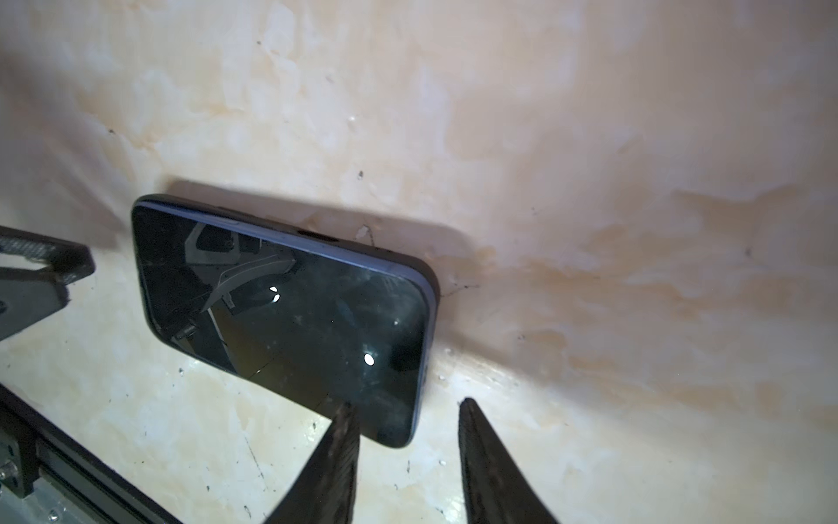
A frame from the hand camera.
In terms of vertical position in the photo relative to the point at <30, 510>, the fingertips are further up.
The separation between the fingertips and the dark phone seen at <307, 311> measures 0.05 m.
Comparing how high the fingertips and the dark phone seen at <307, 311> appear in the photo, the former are lower.
